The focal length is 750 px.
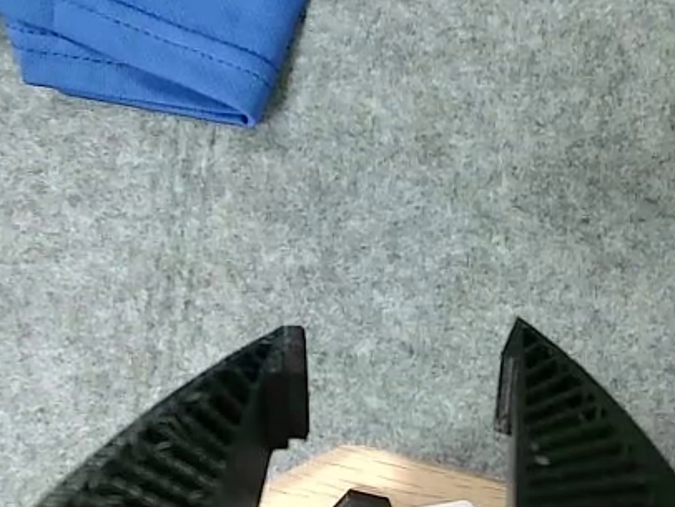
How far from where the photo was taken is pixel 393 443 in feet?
0.797

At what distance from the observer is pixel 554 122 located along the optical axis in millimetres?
226

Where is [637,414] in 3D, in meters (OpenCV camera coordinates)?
(0.092, 0.049, 0.236)

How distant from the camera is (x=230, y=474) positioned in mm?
97

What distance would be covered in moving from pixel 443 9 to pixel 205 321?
0.122 m

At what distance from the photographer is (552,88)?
0.224 m

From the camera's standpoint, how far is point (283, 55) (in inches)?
8.80

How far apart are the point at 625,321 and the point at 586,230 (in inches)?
1.20

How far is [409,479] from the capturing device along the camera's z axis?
0.246 metres

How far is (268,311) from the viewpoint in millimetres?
241

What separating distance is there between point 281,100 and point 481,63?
6.1 centimetres

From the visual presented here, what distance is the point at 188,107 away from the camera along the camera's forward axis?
0.744ft

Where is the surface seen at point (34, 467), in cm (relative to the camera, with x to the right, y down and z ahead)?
(-10.1, 7.1, 25.6)

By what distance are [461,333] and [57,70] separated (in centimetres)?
14.6

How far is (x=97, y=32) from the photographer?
21.6cm

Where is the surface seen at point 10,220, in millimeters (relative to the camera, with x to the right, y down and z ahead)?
(-106, -11, 245)

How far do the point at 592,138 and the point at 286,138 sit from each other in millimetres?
92

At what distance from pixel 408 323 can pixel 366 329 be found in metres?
0.013
